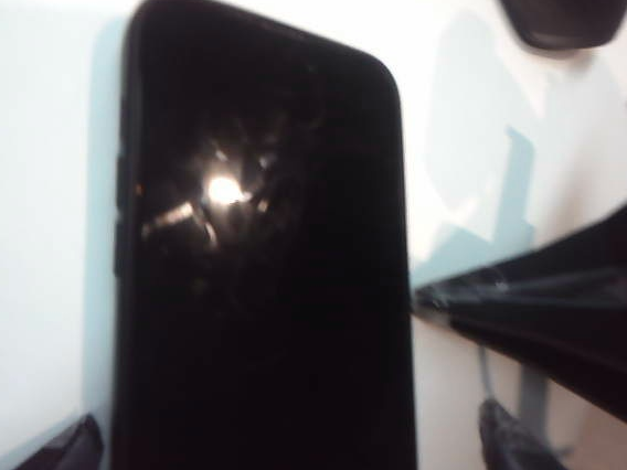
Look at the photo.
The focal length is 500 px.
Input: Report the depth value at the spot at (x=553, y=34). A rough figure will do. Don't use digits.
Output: twenty-two centimetres
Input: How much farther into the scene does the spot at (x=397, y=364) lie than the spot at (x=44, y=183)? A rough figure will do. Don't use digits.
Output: four centimetres
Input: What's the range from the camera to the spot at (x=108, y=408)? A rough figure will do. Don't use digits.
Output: eleven centimetres
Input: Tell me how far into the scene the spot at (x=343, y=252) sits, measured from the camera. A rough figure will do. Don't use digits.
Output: fourteen centimetres
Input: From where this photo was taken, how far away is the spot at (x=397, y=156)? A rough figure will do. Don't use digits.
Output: fifteen centimetres
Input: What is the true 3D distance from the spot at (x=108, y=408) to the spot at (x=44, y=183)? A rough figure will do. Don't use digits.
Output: five centimetres
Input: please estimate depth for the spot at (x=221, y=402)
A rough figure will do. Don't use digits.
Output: eleven centimetres
